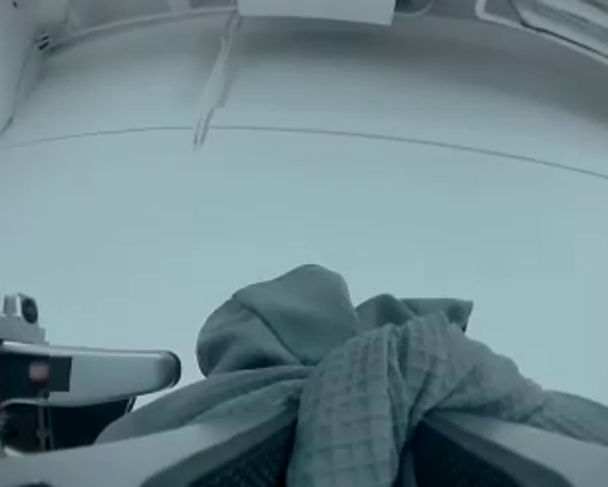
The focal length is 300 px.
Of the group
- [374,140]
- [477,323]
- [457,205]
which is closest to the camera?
[477,323]

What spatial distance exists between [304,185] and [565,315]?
1.246 m

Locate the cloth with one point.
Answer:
[352, 376]

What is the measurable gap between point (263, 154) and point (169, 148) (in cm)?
47.6

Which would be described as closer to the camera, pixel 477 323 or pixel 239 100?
pixel 477 323

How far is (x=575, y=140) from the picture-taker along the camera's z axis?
1.272 m

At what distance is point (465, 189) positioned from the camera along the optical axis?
119.4cm

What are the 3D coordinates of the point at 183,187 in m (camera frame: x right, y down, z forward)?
(-0.536, -0.245, 1.309)

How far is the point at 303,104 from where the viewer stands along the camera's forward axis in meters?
1.461

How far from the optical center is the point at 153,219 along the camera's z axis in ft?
4.149

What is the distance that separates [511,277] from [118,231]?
1.689 meters

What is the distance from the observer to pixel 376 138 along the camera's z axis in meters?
1.329

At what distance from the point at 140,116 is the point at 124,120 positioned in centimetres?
10.1

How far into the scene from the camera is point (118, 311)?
3.713 ft

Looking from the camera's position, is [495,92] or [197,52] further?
[197,52]

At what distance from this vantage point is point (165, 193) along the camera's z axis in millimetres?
1308

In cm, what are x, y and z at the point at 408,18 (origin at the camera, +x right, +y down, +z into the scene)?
(64.8, -153.2, 167.4)

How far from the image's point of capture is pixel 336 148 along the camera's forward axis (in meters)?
1.320
